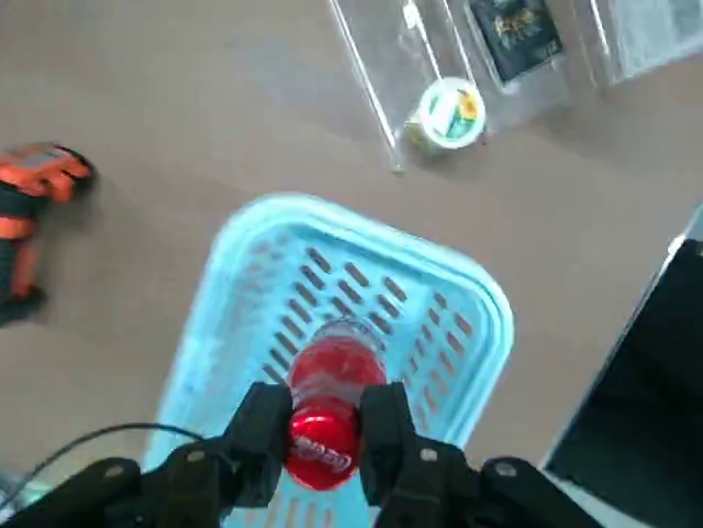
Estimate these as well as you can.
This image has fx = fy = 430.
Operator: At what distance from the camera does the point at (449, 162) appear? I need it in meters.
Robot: 0.468 meters
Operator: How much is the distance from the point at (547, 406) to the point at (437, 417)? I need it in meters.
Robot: 0.234 meters
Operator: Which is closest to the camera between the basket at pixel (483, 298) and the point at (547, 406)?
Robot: The basket at pixel (483, 298)
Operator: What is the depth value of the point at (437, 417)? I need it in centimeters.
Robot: 36.4 centimeters
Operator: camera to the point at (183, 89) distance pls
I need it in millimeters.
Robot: 456 millimeters
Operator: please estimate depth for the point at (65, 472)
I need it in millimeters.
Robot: 550 millimeters
